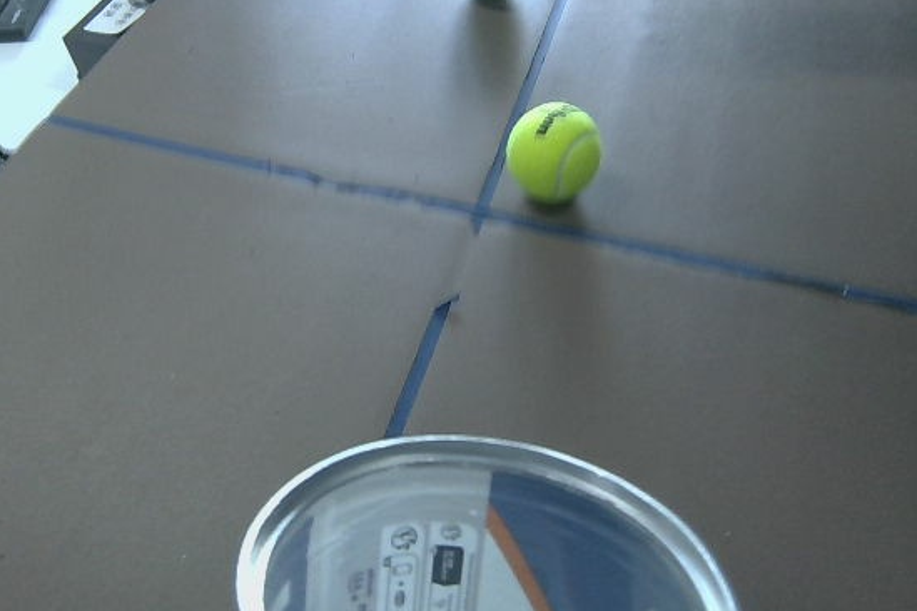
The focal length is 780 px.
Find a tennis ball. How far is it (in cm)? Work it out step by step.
Pixel: (555, 142)
Edges: (521, 184), (588, 116)
Apparent size = √((588 − 521)² + (184 − 116)²) = 95 px
Actual size ≈ 6.7 cm
Depth = focal length × actual size ÷ apparent size = 780 × 6.7 ÷ 95 = 55.0 cm
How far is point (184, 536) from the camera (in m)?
0.436
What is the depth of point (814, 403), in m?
0.462
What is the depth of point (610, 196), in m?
0.583
